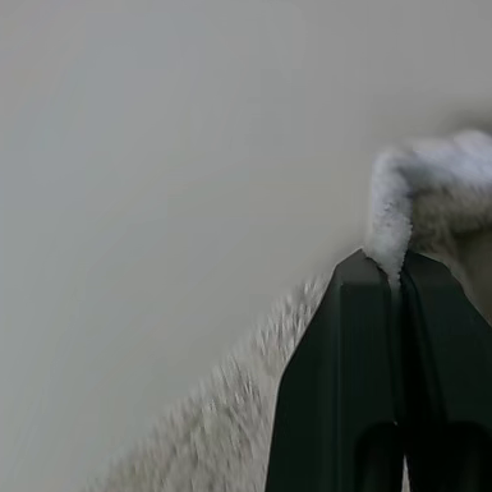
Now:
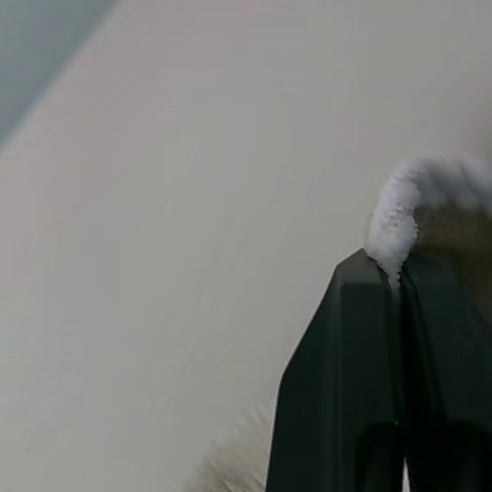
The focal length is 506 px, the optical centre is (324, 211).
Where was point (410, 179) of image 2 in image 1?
moved
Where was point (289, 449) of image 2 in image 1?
on the gripper
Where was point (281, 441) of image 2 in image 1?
on the gripper
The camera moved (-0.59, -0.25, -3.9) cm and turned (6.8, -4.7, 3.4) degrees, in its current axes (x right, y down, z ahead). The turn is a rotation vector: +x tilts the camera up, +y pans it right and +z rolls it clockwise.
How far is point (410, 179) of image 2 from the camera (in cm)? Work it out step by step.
Match in image 1: it moved, so can't triangulate
Estimated depth ≈ 8.3 cm
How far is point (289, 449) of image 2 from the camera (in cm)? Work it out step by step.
Match in image 1: it moves with the camera, so can't triangulate
Estimated depth ≈ 5.9 cm
